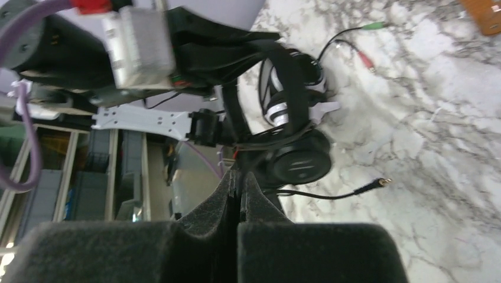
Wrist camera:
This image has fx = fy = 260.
distance camera to the green plug: 38.0 centimetres
lateral gap from the gripper to the green plug: right: 19.8 centimetres
L/R of the black headphones at pixel (288, 155) w.r.t. gripper: right
the black headphones at pixel (288, 155) ahead of fingertips along the gripper's pointing direction: 6.7 centimetres
